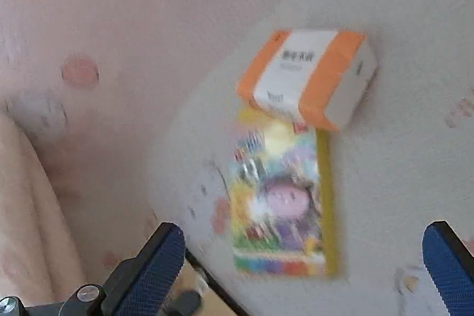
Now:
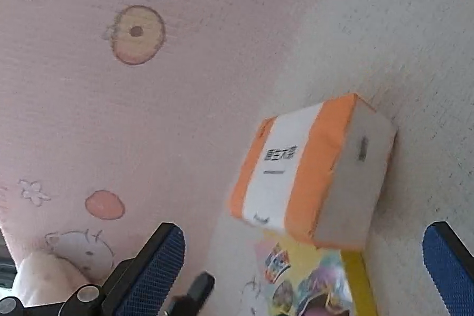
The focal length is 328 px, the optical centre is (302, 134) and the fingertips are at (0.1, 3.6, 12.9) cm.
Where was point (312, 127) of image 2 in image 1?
[329, 45]
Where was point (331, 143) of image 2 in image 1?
[343, 59]
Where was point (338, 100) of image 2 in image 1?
[350, 33]
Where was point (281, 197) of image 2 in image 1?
[297, 85]
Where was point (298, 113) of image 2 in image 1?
[315, 32]
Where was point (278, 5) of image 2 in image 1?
out of view
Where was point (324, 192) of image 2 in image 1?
[332, 89]
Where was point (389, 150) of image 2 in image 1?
[371, 76]
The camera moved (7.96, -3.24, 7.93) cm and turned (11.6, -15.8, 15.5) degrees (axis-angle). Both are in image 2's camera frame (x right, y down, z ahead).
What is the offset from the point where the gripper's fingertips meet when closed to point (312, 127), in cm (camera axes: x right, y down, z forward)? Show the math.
Match in image 1: (329, 45)
Lens distortion: small
Without the rotation = (329, 45) rotated by (-11.6, 15.8, -15.5) degrees = (404, 94)
Shift in x = 404 - 312 = 92 px
Pixels from centre = 404 - 302 = 102 px
Depth = (focal length * move right - pixels from centre * move ahead) / shift = (328 * 7.96 - 102 * 7.93) / 92 = (2610.88 - 808.86) / 92 = 1802.02 / 92 = 19.6 cm
Right of the camera = (x - centre x) * depth / focal length = (312 - 302) * 19.6 / 328 = 0.6 cm
Down from the camera = (y - centre y) * depth / focal length = (127 - 134) * 19.6 / 328 = -0.4 cm
Offset = (right, down, depth) - fingertips = (0.6, -0.4, 19.6) - (0.1, 3.6, 12.9) = (0.5, -4.0, 6.7) cm
Between the fingers? no
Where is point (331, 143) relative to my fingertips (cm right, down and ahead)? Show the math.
Match in image 1: (343, 59)
Lens distortion: small
Without the rotation = (343, 59) rotated by (-11.6, 15.8, -15.5) degrees = (423, 103)
Shift in x = 423 - 331 = 92 px
Pixels from centre = 423 - 302 = 121 px
Depth = (focal length * move right - pixels from centre * move ahead) / shift = (328 * 7.96 - 121 * 7.93) / 92 = (2610.88 - 959.53) / 92 = 1651.35 / 92 = 17.9 cm
Right of the camera = (x - centre x) * depth / focal length = (331 - 302) * 17.9 / 328 = 1.6 cm
Down from the camera = (y - centre y) * depth / focal length = (143 - 134) * 17.9 / 328 = 0.5 cm
Offset = (right, down, depth) - fingertips = (1.6, 0.5, 17.9) - (0.1, 3.6, 12.9) = (1.5, -3.1, 5.0) cm
Between the fingers? no
